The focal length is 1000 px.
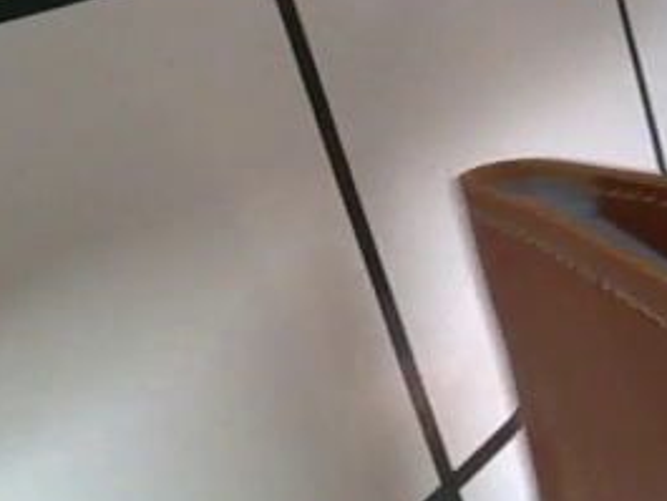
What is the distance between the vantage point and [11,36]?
0.129 metres

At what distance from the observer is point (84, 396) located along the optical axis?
13.5 cm

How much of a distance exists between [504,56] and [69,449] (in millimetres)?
112

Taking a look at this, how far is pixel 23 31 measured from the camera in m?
0.130

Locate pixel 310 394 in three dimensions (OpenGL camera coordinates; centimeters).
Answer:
(-0.3, -2.3, -16.0)

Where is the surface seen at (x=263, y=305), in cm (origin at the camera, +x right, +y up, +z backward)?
(-1.0, -0.8, -15.4)

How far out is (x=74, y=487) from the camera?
0.134 metres

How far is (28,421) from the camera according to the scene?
0.130 meters

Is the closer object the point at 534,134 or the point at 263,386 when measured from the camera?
the point at 263,386

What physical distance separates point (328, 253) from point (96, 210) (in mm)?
41

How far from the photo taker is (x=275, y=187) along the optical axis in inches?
6.17

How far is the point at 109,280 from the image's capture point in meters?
0.137

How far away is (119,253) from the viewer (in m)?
0.139

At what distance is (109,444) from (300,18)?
2.80 inches

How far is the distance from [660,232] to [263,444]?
7.4cm

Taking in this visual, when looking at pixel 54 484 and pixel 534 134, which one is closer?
pixel 54 484

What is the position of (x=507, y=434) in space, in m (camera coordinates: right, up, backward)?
(0.034, -0.036, -0.193)

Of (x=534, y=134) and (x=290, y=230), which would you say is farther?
(x=534, y=134)

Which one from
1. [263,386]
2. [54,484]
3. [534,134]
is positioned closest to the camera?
[54,484]

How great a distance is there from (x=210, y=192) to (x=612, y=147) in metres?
0.111

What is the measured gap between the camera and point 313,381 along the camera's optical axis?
0.161 meters

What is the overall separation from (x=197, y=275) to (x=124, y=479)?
0.029 m

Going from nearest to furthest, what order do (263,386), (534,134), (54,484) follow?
(54,484)
(263,386)
(534,134)
